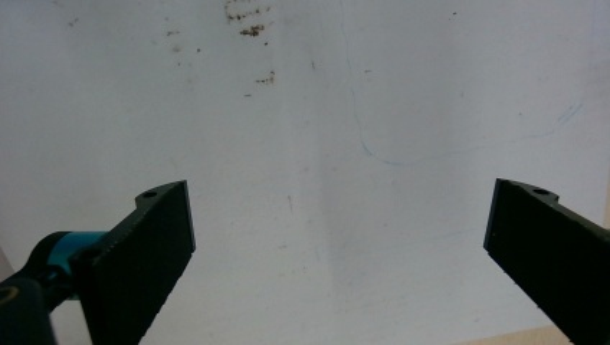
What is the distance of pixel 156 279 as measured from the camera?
0.079m

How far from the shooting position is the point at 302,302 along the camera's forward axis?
28.2 cm

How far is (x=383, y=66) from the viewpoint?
0.225 m

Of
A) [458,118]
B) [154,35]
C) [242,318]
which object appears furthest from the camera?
[242,318]

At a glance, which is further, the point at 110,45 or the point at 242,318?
the point at 242,318

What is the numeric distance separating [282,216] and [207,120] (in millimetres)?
95

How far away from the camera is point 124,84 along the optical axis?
220 mm

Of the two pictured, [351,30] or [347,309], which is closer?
[351,30]

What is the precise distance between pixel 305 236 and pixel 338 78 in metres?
0.129

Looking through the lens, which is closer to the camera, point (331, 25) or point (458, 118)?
point (331, 25)

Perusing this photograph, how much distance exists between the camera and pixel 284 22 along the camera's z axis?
0.214 m

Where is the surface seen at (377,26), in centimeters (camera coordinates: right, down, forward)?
(5.2, -10.2, 21.7)

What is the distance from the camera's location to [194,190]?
245 mm

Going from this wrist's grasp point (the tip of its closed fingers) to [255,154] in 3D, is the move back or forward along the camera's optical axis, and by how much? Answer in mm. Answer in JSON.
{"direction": "forward", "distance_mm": 127}

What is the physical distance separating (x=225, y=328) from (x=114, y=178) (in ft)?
0.538

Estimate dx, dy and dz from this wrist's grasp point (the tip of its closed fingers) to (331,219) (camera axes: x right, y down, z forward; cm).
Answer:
(1.4, 3.0, 14.6)

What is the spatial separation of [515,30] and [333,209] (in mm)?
187

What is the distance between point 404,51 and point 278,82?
0.094 meters

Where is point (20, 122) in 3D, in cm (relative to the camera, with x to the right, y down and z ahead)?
(-20.5, -3.6, 22.4)

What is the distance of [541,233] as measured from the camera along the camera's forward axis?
0.079 metres

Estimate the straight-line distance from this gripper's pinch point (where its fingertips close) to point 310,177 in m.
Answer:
0.135

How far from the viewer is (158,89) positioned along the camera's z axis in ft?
0.728

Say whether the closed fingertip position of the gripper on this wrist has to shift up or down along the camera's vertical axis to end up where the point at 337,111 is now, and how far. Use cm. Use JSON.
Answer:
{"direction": "up", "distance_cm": 5.4}

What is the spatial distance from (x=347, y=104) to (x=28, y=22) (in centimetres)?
22.2

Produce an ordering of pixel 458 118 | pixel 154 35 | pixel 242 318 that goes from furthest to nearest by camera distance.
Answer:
pixel 242 318, pixel 458 118, pixel 154 35

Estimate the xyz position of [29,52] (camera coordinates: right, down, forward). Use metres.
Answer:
(-0.187, -0.082, 0.211)

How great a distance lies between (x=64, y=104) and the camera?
0.222 metres
